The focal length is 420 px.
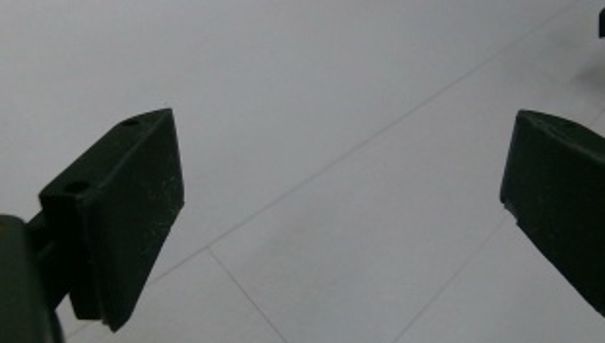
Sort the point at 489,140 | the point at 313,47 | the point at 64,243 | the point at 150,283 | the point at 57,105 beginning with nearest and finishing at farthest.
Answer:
the point at 64,243 → the point at 150,283 → the point at 57,105 → the point at 489,140 → the point at 313,47

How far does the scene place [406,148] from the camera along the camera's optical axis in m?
0.269

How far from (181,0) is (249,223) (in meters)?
0.222

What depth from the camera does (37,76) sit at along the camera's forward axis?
10.65 inches

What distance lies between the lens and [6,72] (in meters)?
0.270

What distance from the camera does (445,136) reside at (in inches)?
11.09

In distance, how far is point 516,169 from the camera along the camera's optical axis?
0.096 meters

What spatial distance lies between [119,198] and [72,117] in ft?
0.679

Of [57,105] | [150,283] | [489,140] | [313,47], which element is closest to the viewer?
[150,283]

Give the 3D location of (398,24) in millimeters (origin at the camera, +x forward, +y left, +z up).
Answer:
(364, -84, 129)

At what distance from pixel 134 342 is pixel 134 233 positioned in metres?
0.116

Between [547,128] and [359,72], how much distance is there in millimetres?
234

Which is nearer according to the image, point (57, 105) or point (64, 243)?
point (64, 243)

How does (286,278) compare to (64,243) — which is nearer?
(64,243)

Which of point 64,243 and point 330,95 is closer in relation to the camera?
point 64,243

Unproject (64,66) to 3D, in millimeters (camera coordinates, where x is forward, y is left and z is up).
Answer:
(280, 156, 69)

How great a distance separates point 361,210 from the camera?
0.766 feet

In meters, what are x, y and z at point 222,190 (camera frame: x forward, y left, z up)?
(0.230, 0.043, -0.010)

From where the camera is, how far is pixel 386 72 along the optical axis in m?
0.318

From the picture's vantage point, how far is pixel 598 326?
0.678 feet

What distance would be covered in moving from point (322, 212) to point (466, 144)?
118mm

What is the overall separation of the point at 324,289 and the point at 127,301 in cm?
13.3

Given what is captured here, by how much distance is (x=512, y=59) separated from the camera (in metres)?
0.355
